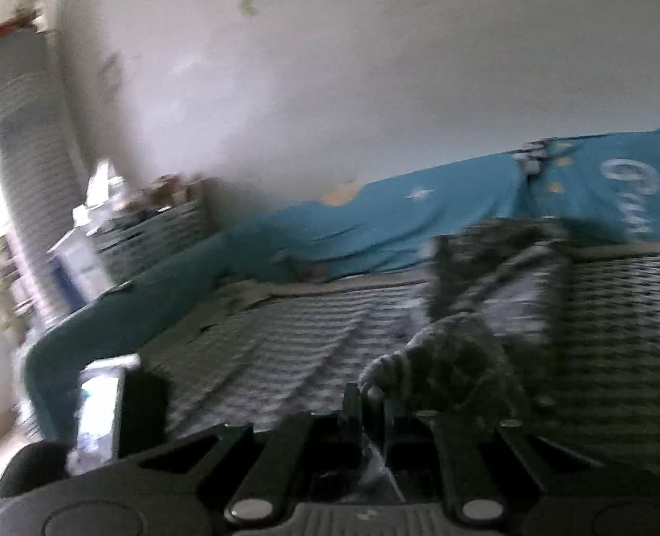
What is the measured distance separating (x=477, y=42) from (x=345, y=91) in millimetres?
286

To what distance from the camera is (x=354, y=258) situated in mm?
753

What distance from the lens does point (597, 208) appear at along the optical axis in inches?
18.68

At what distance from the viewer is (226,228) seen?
1071 mm

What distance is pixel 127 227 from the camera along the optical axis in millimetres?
860

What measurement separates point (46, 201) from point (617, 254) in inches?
71.60

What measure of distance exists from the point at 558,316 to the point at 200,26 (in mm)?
1070

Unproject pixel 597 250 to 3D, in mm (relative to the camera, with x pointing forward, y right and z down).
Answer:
(468, 381, -32)

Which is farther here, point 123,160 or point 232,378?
point 123,160

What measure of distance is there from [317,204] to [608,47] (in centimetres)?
64.5

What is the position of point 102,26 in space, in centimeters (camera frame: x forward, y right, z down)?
(111.1, -90.0, -94.8)

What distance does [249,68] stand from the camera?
851 millimetres

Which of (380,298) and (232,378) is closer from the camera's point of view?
(232,378)

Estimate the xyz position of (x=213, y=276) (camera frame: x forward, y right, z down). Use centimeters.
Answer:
(89.6, -27.5, 1.6)

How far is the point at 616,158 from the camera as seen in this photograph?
448mm

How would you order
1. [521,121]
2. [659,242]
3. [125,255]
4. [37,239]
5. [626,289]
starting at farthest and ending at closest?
[37,239] → [125,255] → [521,121] → [659,242] → [626,289]

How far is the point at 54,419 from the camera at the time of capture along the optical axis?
55.5 centimetres

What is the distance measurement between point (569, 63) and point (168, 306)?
35.43 inches

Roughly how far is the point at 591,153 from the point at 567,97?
0.129 m

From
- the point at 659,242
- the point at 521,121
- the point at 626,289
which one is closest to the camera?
the point at 626,289

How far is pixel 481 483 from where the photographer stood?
0.057m

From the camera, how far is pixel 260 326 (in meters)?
0.704
